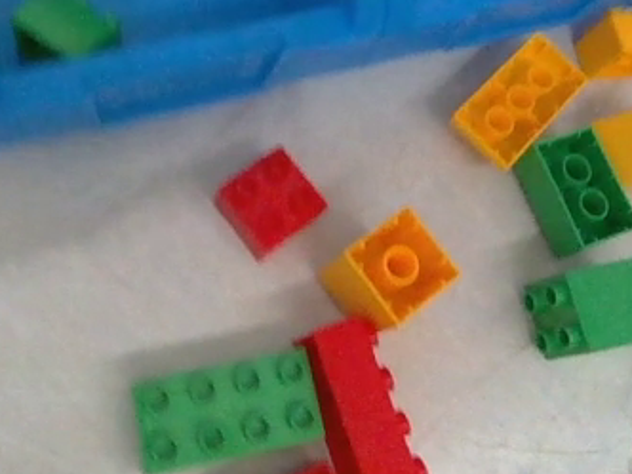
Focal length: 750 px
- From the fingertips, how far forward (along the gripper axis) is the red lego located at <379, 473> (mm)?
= 106
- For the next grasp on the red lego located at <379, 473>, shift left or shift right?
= right
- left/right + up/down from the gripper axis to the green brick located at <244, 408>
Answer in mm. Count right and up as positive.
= -5, -124
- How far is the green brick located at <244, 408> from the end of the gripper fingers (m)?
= 0.176
